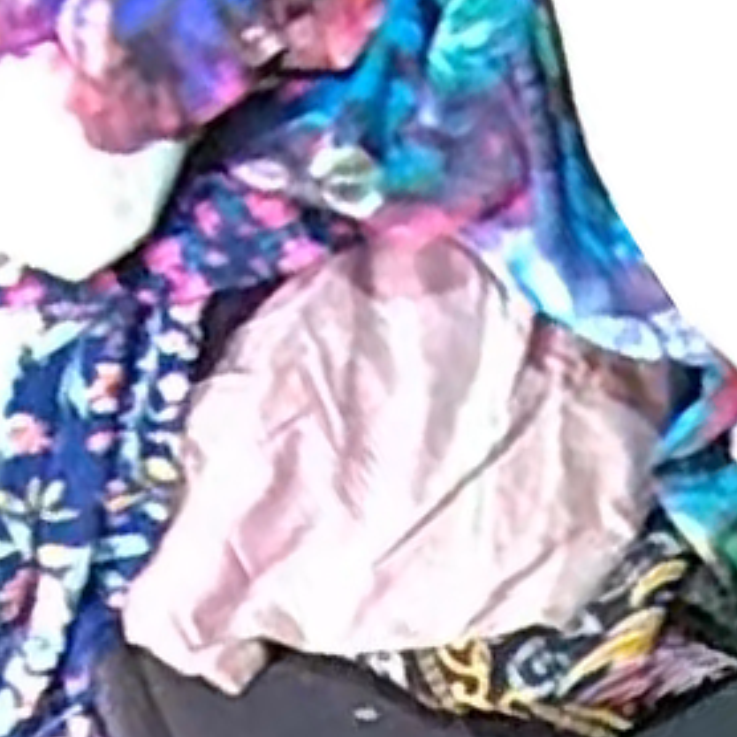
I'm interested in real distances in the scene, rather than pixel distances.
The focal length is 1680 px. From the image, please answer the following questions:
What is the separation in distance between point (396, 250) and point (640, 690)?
159 mm

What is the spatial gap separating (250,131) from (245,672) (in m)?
0.178

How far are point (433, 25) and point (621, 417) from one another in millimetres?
145

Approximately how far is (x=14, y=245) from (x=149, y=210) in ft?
0.149

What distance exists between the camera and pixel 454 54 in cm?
53.8

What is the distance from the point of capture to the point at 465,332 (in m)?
0.550

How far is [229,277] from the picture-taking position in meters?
0.554

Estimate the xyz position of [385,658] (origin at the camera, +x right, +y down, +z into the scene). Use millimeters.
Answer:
(6, 91, 530)

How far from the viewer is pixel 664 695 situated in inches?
19.87

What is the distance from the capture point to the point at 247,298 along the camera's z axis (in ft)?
1.829

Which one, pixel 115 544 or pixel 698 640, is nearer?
pixel 698 640

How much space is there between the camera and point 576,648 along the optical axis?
0.503m

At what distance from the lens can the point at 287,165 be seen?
1.834 feet

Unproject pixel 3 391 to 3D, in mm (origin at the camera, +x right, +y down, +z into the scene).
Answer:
(-119, 7, 557)

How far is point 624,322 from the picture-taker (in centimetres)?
52.6

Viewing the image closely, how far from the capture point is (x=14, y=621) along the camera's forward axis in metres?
0.573

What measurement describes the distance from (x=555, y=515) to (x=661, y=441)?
4.1 centimetres

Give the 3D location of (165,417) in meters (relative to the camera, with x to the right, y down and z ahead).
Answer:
(-0.066, 0.016, 0.557)

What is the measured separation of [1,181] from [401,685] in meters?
0.211
